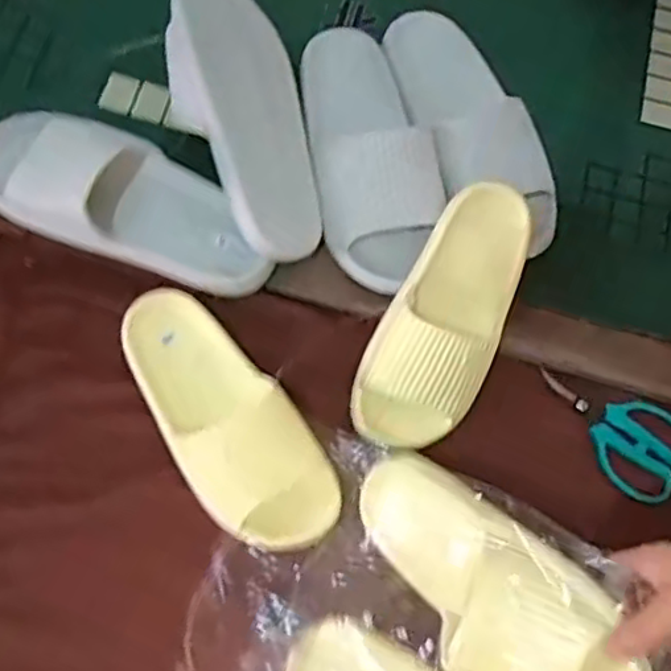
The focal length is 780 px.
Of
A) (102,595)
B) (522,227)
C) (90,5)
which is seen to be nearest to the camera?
(102,595)

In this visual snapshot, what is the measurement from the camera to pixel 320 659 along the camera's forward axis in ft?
1.80

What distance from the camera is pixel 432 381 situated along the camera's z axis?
25.04 inches

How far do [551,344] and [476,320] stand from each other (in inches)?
3.37

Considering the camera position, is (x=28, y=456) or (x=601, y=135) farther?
(x=601, y=135)

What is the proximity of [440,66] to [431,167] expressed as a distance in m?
0.13

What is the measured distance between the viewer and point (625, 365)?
71.4 cm

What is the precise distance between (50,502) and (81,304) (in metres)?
0.17

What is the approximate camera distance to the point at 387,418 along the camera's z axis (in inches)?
26.33

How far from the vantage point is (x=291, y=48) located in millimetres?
792

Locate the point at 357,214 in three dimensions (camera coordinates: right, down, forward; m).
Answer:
(0.019, -0.106, 0.688)

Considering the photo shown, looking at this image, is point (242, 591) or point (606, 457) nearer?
point (242, 591)

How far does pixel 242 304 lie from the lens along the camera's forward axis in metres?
0.69

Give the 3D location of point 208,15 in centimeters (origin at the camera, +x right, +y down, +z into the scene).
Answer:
(-11.1, -27.9, 68.4)

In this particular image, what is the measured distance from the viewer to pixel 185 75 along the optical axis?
2.218 ft

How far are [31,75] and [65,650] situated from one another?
52.2cm

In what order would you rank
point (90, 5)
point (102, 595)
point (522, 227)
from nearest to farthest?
1. point (102, 595)
2. point (522, 227)
3. point (90, 5)

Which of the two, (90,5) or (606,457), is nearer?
(606,457)

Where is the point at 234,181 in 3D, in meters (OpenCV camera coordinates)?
(-0.087, -0.132, 0.674)

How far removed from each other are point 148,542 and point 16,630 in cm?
11.6

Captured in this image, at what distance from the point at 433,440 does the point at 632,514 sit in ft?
0.61

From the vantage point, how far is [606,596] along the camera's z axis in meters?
0.51

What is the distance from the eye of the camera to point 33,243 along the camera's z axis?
2.287ft
